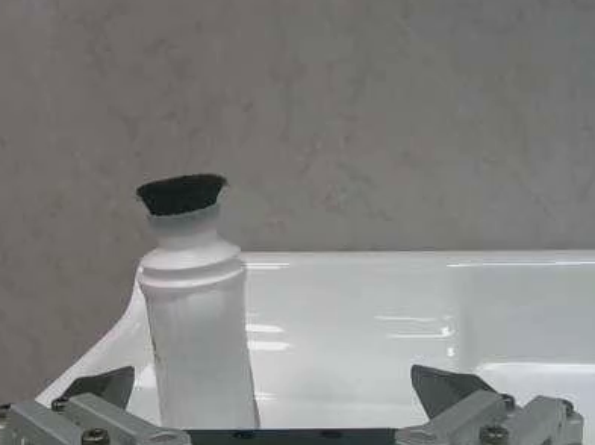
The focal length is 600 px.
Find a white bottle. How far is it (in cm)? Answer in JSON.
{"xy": [191, 277], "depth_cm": 21.6}
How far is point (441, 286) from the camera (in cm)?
38.5
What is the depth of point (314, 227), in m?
0.423
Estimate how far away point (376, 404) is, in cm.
35.7
